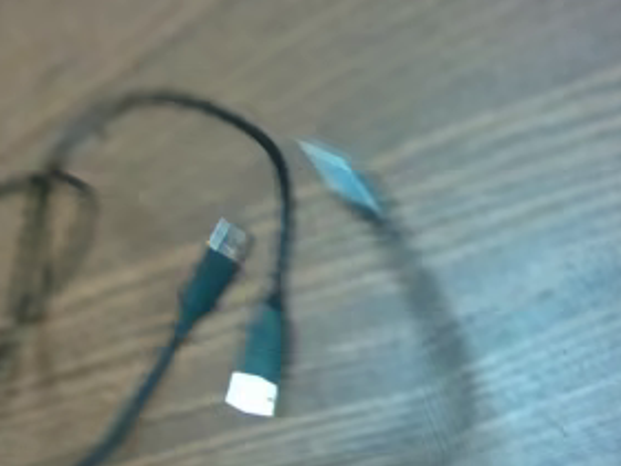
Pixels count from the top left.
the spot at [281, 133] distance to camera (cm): 31
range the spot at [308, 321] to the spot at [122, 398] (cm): 9
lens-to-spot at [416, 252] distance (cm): 27
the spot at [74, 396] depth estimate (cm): 31
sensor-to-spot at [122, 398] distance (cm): 30
